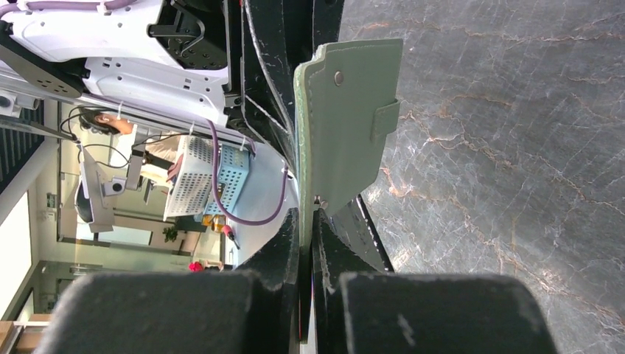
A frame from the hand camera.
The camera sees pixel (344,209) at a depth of 42 centimetres.
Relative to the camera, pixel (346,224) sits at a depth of 40 centimetres.
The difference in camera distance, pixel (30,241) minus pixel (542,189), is 415 centimetres.
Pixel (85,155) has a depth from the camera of 72 centimetres.
